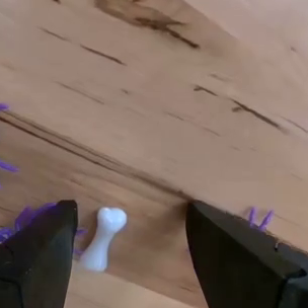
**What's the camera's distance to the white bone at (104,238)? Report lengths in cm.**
11.0

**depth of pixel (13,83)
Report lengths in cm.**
8.3

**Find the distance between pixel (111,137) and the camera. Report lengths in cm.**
9.5

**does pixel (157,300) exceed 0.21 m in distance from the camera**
nope

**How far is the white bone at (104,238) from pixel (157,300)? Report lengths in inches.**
1.5

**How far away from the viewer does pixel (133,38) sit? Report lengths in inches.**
3.3

